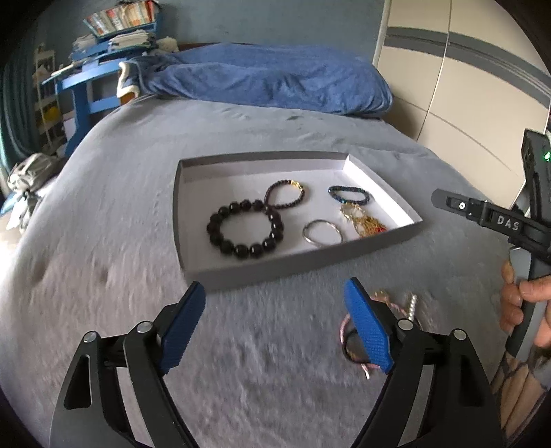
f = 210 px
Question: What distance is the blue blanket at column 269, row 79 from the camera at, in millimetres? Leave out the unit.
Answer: 805

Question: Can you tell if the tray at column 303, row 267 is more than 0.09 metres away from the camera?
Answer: yes

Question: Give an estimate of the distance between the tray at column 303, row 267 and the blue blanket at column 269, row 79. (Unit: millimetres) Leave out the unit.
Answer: 945

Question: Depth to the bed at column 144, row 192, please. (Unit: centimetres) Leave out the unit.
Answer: 25.7

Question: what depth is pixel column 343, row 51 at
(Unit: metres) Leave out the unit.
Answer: 0.930

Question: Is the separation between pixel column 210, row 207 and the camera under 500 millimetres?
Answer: yes

